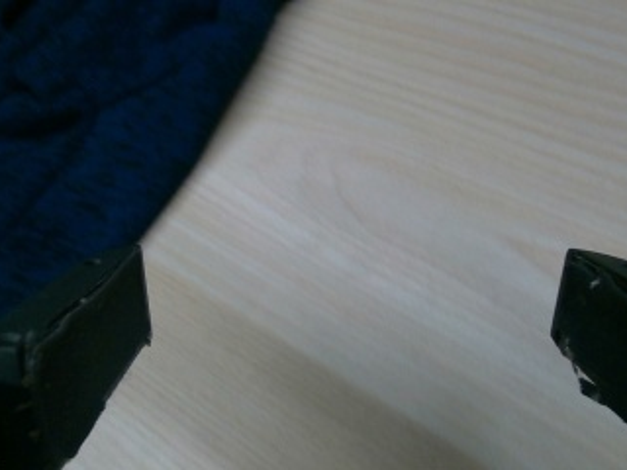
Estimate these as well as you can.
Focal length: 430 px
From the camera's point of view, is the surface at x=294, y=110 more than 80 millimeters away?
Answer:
yes
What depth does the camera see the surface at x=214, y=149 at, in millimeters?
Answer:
approx. 185 millimeters
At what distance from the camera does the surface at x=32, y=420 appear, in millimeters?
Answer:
approx. 56 millimeters
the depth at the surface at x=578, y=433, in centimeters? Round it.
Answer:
approx. 12 centimeters
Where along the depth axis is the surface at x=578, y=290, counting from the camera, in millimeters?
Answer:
approx. 80 millimeters
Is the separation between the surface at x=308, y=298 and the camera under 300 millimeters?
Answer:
yes
